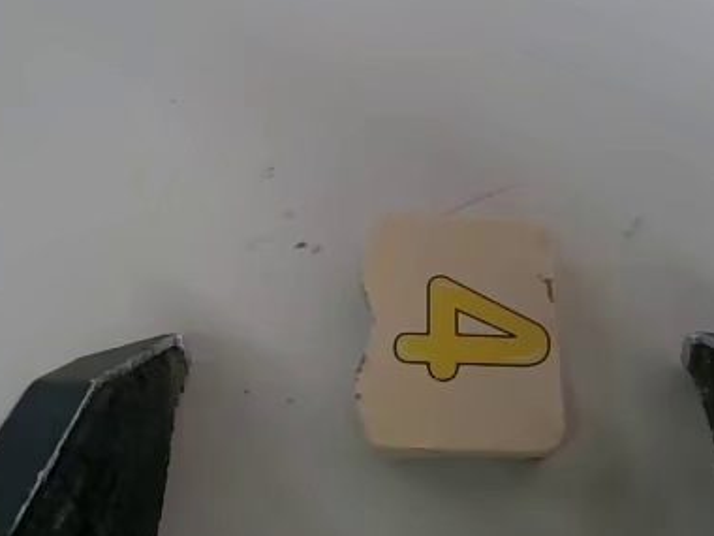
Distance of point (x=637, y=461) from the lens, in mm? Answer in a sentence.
The camera is separated from point (x=637, y=461) by 96 millimeters.

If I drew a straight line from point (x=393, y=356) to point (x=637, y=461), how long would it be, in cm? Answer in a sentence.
The 3D distance between point (x=393, y=356) and point (x=637, y=461) comes to 3.5 centimeters.

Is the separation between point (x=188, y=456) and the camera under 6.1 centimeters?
No

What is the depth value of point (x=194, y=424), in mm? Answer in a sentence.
The z-distance from the camera to point (x=194, y=424) is 99 millimeters.

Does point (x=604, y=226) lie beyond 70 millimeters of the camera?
Yes

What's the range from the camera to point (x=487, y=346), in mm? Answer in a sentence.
Relative to the camera, point (x=487, y=346) sits at a depth of 97 millimeters.

